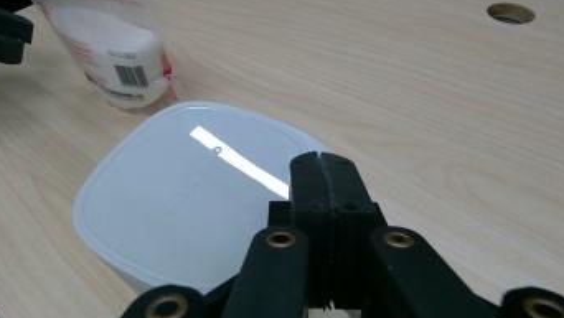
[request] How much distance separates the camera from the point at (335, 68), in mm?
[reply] 352 millimetres
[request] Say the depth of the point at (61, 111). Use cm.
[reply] 34 centimetres
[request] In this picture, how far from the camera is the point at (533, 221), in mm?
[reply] 229 millimetres
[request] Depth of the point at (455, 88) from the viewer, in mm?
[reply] 320 millimetres
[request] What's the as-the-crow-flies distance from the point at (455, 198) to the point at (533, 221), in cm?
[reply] 5 centimetres
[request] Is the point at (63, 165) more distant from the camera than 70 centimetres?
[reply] nope
